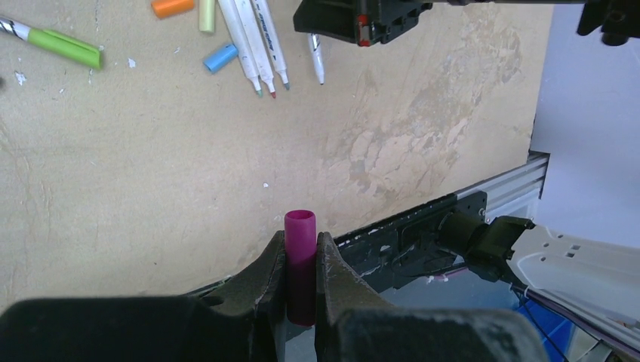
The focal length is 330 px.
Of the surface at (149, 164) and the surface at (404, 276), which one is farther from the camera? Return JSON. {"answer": "surface at (404, 276)"}
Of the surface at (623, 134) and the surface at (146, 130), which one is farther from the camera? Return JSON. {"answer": "surface at (623, 134)"}
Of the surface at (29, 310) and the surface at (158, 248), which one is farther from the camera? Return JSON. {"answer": "surface at (158, 248)"}
